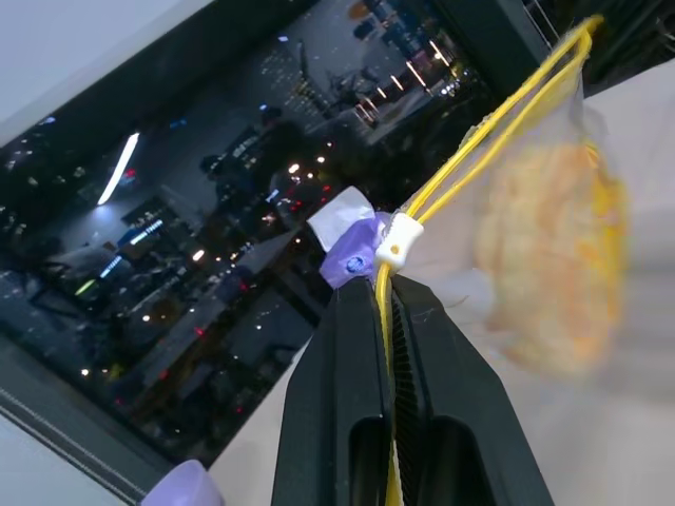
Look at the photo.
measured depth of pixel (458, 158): 0.108 metres.
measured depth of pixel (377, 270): 0.097 metres.
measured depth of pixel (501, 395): 0.065 metres.
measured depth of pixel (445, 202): 0.110 metres.
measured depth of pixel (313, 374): 0.070 metres.
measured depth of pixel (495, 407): 0.063 metres.
